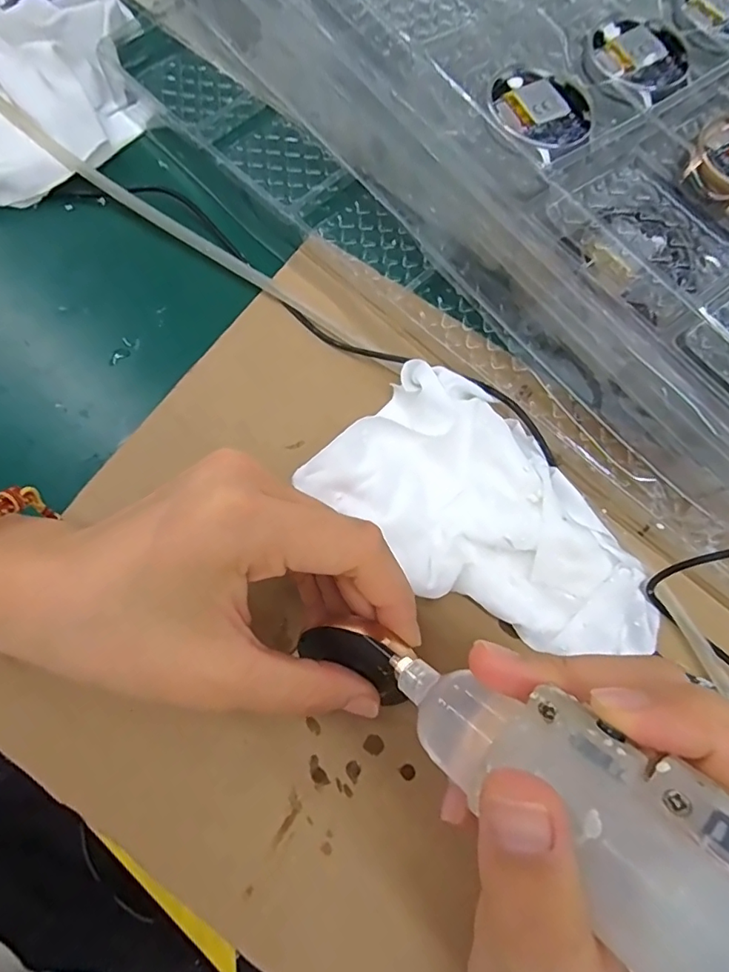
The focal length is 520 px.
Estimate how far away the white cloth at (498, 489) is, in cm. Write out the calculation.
Endpoints: (378, 409), (652, 654)
Physical size ≈ 14.8 cm
Size in the image = √((652 − 378)² + (654 − 409)²) = 368 px
Distance = focal length × physical size ÷ size in the image = 520 × 14.8 ÷ 368 = 20.9 cm
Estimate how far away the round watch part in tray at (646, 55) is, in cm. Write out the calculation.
Endpoints: (595, 60), (687, 60)
Physical size ≈ 3.9 cm
Size in the image = 687 − 595 = 92 px
Distance = focal length × physical size ÷ size in the image = 520 × 3.9 ÷ 92 = 22.0 cm
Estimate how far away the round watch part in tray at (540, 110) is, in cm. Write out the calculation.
Endpoints: (491, 90), (589, 131)
Physical size ≈ 4.3 cm
Size in the image = √((589 − 491)² + (131 − 90)²) = 106 px
Distance = focal length × physical size ÷ size in the image = 520 × 4.3 ÷ 106 = 21.1 cm
